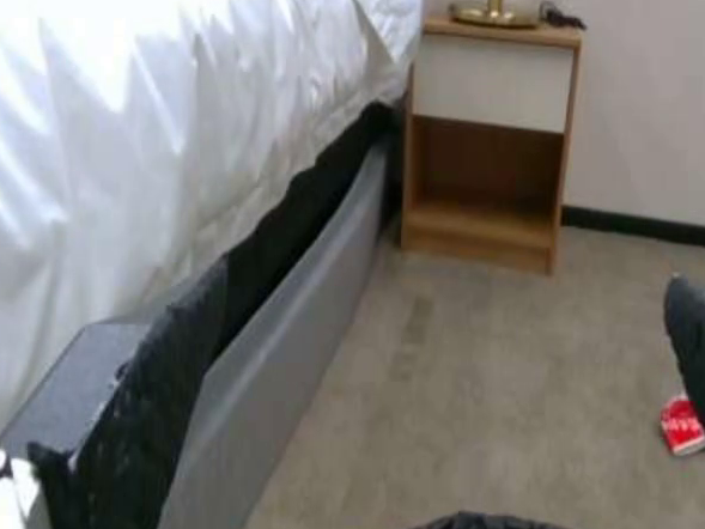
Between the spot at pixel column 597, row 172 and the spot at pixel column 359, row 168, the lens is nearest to the spot at pixel column 359, row 168.
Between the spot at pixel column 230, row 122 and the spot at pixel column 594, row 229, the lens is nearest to the spot at pixel column 230, row 122.
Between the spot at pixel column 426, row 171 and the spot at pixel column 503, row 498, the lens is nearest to the spot at pixel column 503, row 498.
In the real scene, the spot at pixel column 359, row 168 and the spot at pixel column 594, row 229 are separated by 77 centimeters, point to point.
